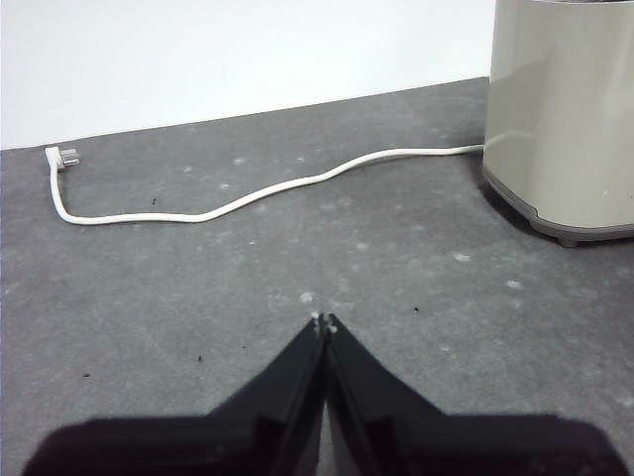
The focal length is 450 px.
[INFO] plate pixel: plate not found
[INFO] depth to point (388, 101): 71.5 centimetres
